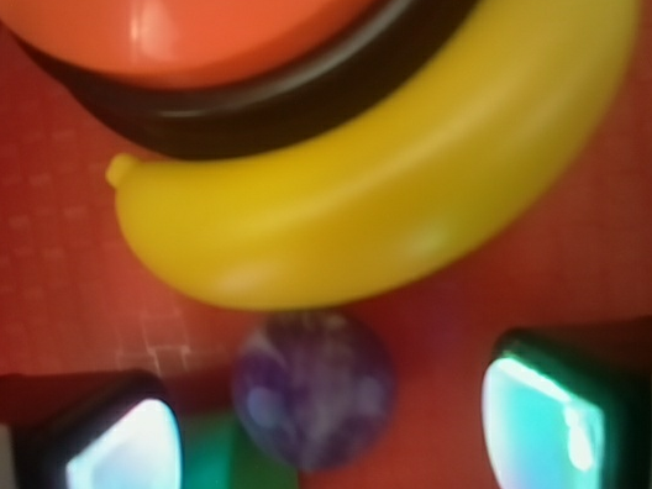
measured depth of the purple ball seen at [311, 388]: 57 millimetres.
distance camera to point [268, 262]: 57 millimetres.
Euclidean the purple ball seen at [311, 388]–the yellow banana toy seen at [379, 182]: 30 millimetres.
camera-to-yellow banana toy seen at [379, 182] distance: 53 millimetres.
point [471, 285] observed depth: 74 millimetres.
distance from camera to point [468, 430]: 78 millimetres.
point [468, 430]–point [427, 206] distance: 50 millimetres.
camera-to-point [301, 30] distance: 46 millimetres.
